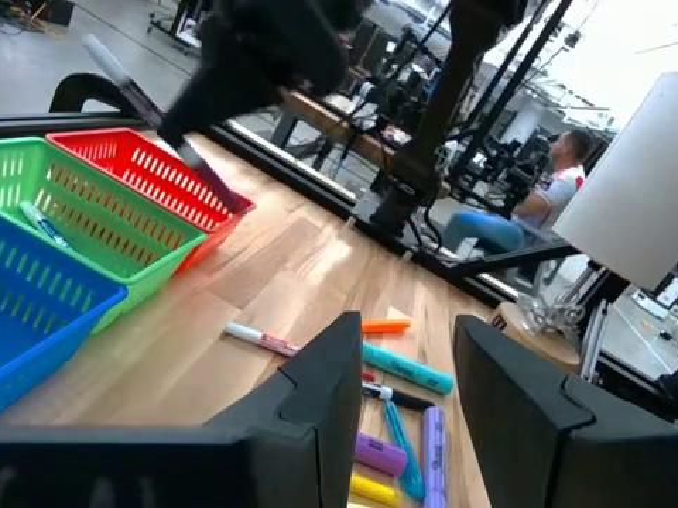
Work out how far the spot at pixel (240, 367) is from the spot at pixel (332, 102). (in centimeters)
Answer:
173.9
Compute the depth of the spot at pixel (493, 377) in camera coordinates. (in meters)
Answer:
0.080
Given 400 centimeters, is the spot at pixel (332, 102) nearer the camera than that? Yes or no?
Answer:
Yes.
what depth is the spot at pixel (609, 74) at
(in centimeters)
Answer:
395.7
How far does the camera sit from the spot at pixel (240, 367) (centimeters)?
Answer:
35.1
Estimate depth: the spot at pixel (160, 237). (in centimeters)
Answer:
38.0
